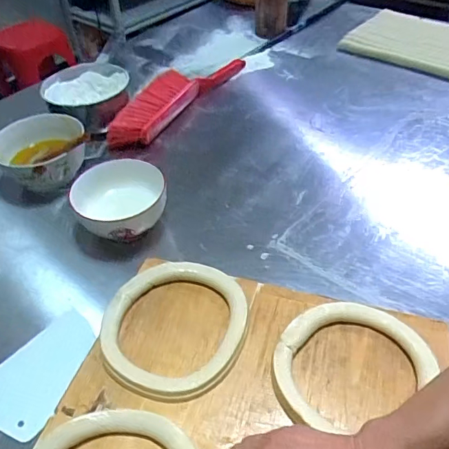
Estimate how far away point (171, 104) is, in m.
0.883
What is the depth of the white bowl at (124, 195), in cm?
63.4
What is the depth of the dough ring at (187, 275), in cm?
52.9
